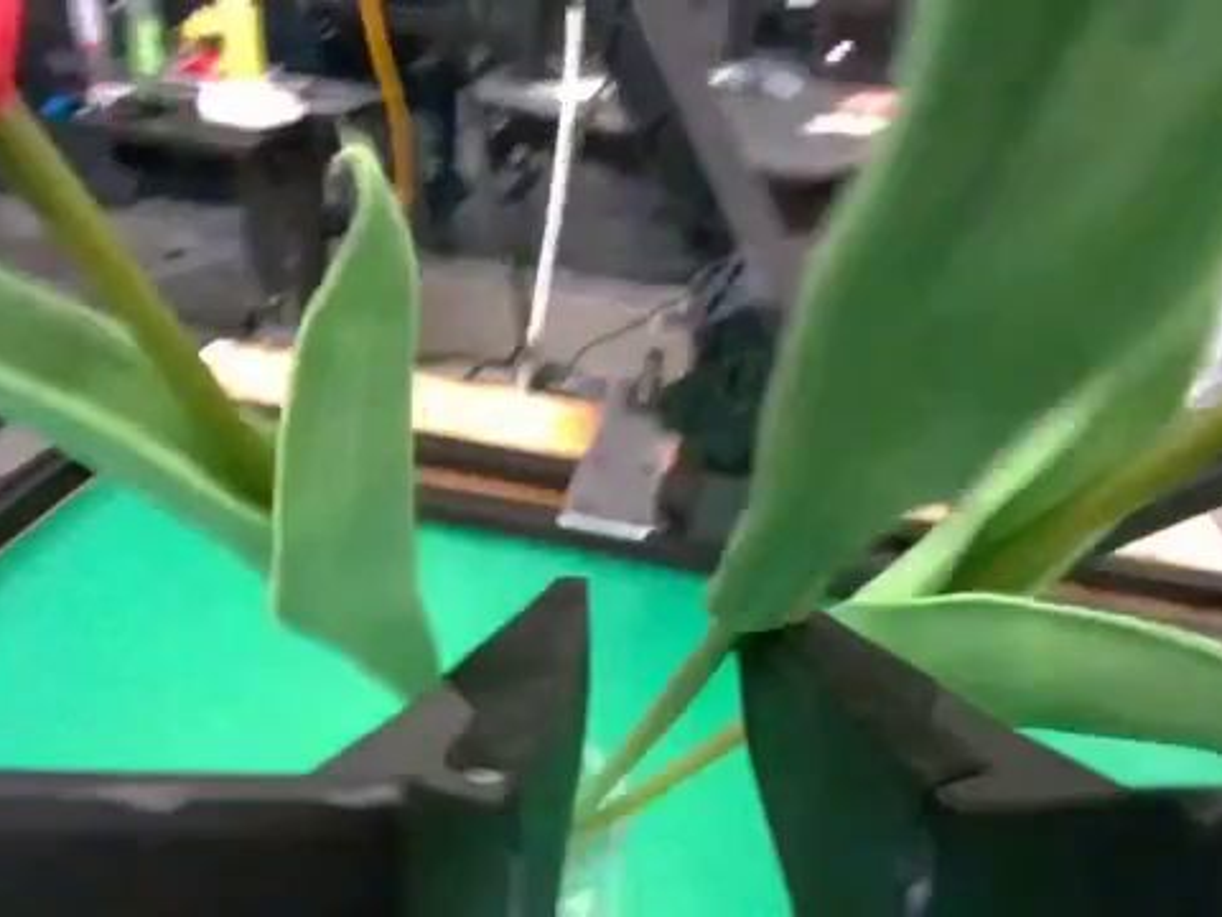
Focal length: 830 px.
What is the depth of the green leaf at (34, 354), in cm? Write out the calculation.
Real size ≈ 1.1 cm
Opposite edges: (2, 414), (66, 298)
Size in pixels = √((66 − 2)² + (414 − 298)²) = 132 px
Distance from the camera = focal length × real size / size in pixels = 830 × 1.1 / 132 = 6.9 cm
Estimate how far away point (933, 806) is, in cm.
5.7
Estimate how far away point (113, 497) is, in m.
0.465
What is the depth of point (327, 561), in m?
0.092
